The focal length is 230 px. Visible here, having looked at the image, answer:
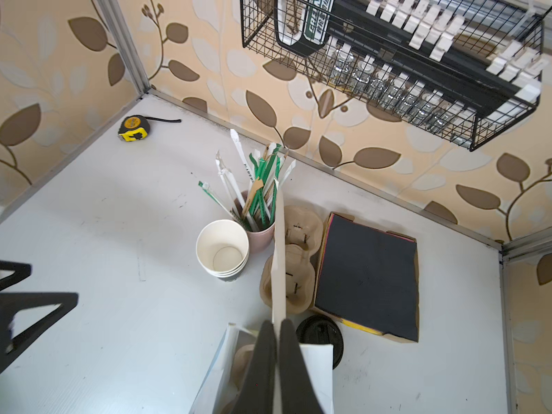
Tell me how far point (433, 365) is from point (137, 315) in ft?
1.968

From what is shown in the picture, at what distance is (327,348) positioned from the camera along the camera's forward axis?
0.761 ft

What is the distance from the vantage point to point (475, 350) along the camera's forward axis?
495 millimetres

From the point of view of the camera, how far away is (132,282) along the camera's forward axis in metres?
0.489

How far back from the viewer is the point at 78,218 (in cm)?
54.1

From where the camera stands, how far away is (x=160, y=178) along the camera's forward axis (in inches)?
24.20

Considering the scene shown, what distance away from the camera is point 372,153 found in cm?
59.7

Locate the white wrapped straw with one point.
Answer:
(279, 250)

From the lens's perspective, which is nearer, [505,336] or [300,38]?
[300,38]

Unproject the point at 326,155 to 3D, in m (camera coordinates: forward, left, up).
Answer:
(0.663, -0.144, 0.139)

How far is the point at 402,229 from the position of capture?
61.4 centimetres

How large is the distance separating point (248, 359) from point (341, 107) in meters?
0.521

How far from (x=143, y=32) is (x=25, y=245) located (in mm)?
557

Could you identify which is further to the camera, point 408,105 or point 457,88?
point 408,105

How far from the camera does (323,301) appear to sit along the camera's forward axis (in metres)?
0.462

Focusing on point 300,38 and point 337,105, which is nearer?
point 300,38

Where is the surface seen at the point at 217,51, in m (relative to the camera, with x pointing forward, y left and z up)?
(0.559, 0.143, 0.353)

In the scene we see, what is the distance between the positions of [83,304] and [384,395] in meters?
0.606
